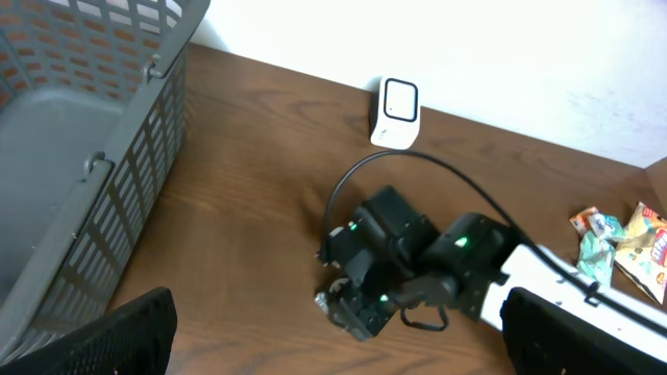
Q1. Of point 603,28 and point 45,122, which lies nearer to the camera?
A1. point 45,122

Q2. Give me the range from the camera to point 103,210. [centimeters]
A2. 28.6

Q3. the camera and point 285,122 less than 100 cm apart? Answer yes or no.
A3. Yes

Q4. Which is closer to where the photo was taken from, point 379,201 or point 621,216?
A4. point 379,201

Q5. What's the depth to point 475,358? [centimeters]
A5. 53.6

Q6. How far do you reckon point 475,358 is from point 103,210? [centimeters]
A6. 55.2

